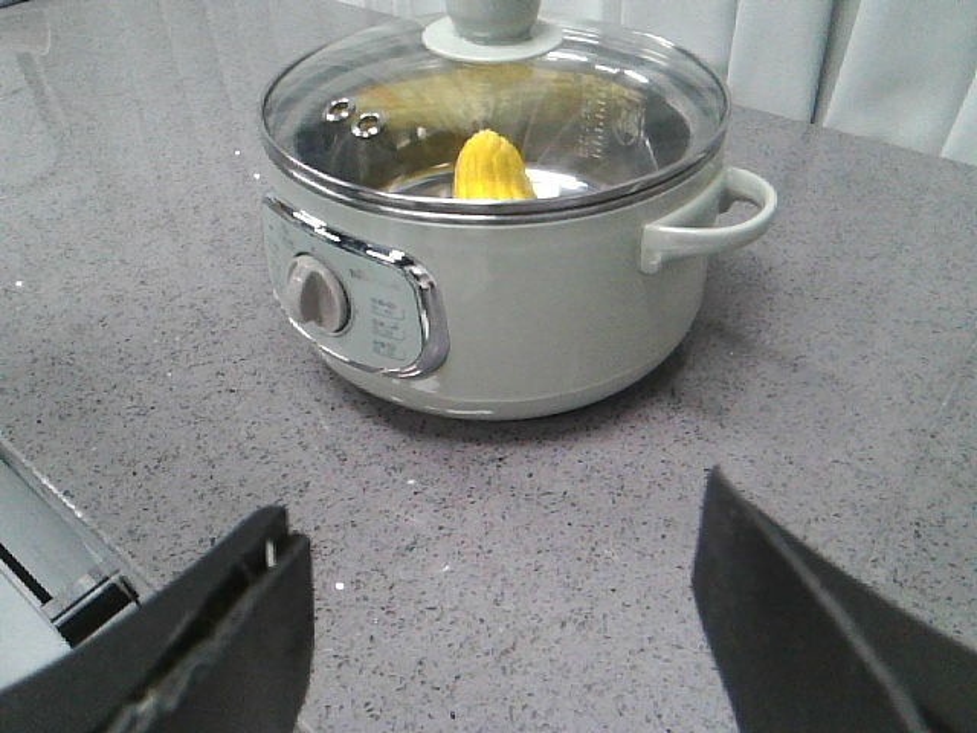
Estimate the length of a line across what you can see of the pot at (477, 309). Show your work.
Real span ≈ 23.4 cm
Opposite edges: (263, 220), (773, 212)
Apparent span = √((773 − 263)² + (220 − 212)²) = 510 px
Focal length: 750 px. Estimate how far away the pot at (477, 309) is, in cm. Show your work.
Distance from the camera = focal length × real span / apparent span = 750 × 23.4 / 510 = 34.4 cm
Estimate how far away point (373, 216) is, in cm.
31.6
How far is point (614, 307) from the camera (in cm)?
34.8
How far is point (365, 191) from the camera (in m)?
0.316
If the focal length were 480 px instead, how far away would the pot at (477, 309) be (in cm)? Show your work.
Distance from the camera = focal length × real span / apparent span = 480 × 23.4 / 510 = 22.0 cm
